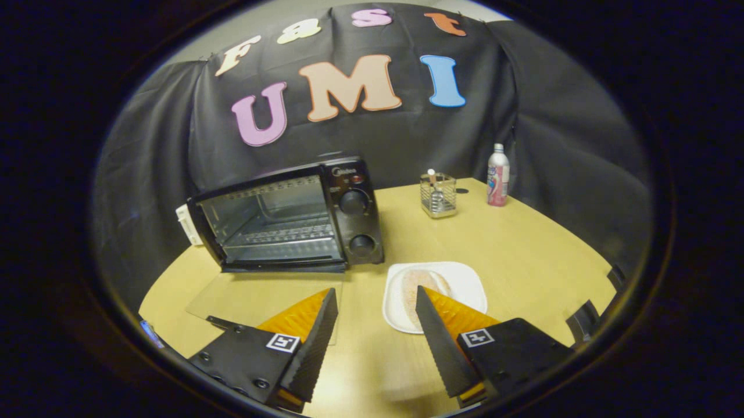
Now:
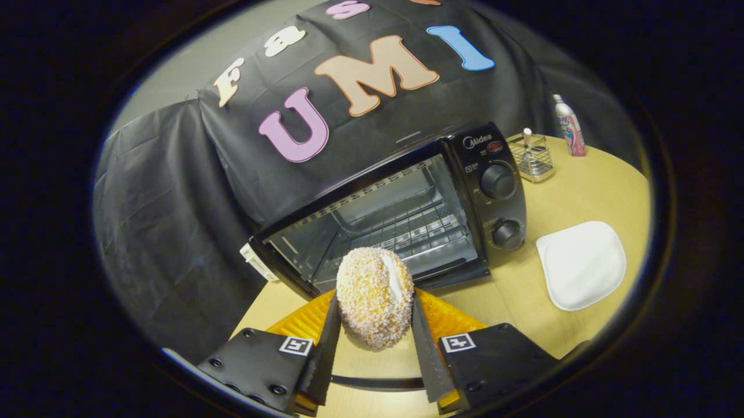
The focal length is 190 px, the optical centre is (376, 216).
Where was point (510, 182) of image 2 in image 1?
[362, 205]
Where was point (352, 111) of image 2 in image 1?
[310, 116]
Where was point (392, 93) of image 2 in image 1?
[351, 109]
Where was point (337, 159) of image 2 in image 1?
[282, 154]
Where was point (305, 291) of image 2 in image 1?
[216, 253]
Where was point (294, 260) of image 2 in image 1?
[214, 225]
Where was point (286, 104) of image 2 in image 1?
[263, 92]
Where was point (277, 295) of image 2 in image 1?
[196, 258]
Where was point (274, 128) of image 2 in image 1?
[244, 110]
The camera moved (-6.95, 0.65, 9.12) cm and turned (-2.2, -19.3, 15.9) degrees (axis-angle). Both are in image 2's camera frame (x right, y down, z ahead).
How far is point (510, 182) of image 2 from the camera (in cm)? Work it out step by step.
In image 1: (362, 205)
Lens distortion: too large to triangulate
Depth by eye ≈ 14.6 cm
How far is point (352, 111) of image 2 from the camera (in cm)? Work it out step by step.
In image 1: (310, 116)
Lens distortion: too large to triangulate
Depth by eye ≈ 56.3 cm
